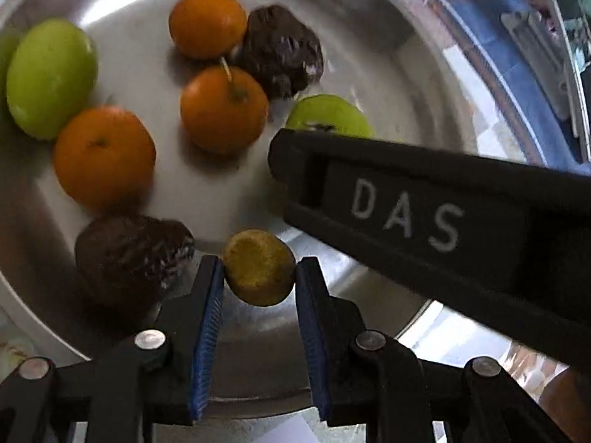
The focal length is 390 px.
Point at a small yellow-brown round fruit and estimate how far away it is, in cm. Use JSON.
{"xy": [259, 266], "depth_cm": 11.2}
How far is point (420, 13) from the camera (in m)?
0.242
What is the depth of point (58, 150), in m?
0.127
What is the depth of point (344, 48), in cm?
20.7
